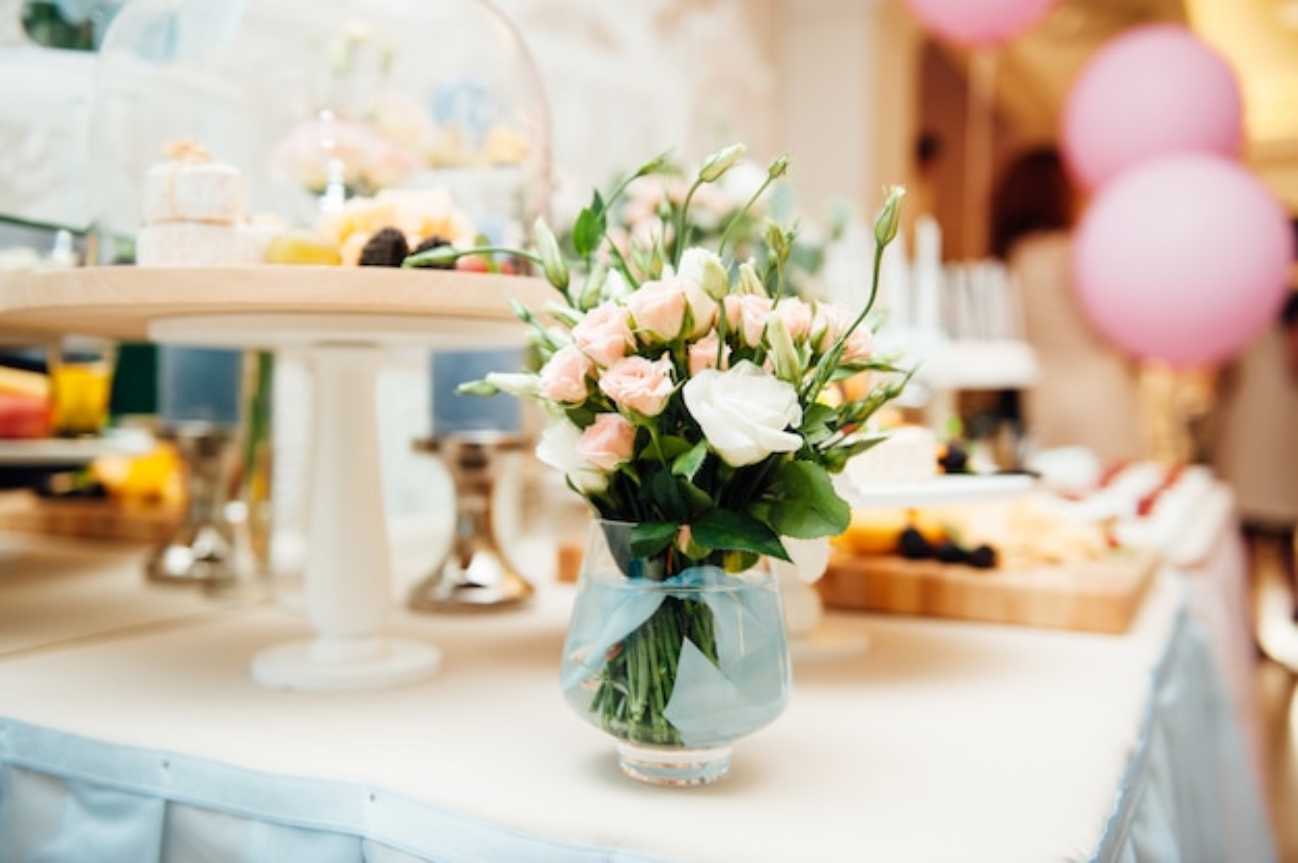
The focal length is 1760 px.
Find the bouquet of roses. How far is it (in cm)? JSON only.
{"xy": [689, 428], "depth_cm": 84.5}
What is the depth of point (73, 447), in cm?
135.9
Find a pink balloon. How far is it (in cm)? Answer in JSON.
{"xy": [1182, 260], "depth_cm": 226.7}
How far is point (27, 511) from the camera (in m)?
1.38
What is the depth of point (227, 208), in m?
0.97
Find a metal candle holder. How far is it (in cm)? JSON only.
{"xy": [471, 530], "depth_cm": 136.3}
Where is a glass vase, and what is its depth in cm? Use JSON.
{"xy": [672, 658], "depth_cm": 83.5}
